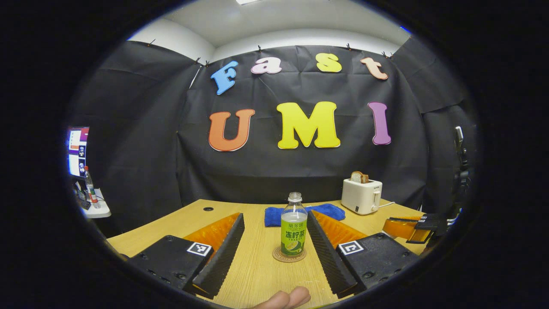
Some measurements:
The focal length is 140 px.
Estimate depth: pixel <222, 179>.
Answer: 70.3 cm
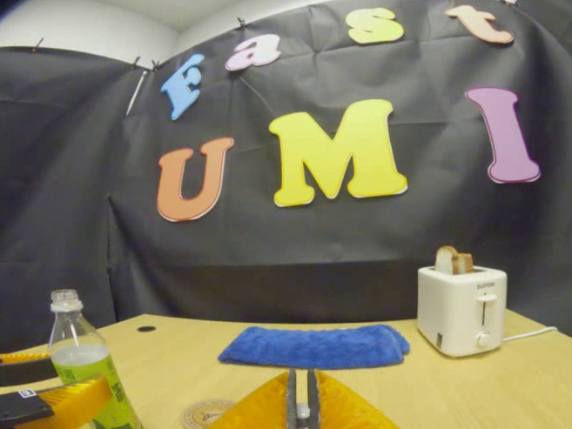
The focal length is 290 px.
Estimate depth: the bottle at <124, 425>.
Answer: 15.8 cm
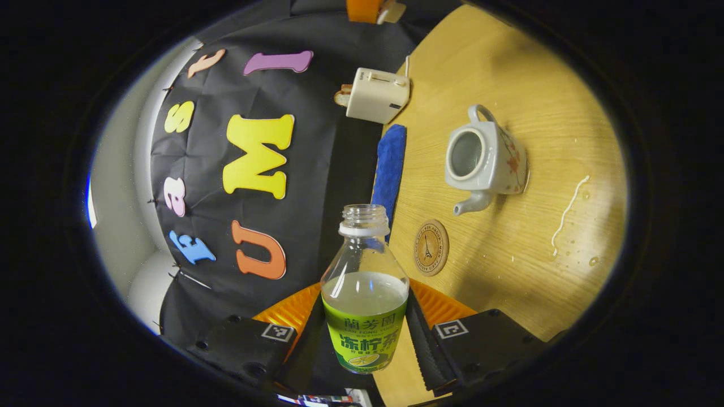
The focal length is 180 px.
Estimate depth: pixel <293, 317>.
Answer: 7.9 cm
